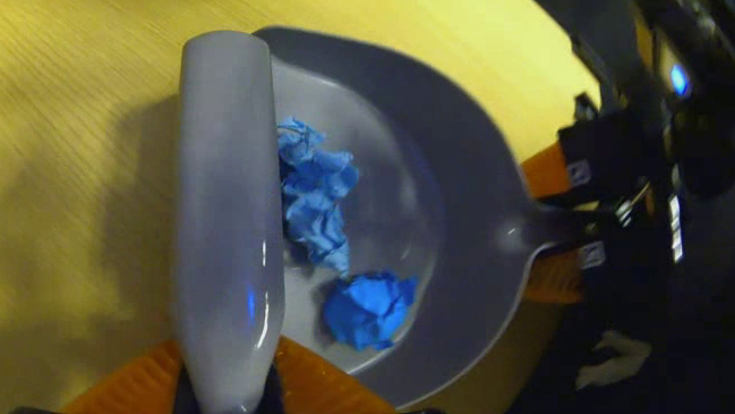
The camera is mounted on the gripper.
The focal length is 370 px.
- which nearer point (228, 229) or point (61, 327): point (228, 229)
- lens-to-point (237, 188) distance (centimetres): 10.5
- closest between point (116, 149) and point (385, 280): point (116, 149)
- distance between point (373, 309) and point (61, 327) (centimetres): 16.2
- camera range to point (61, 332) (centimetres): 12.5
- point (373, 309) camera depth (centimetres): 18.2
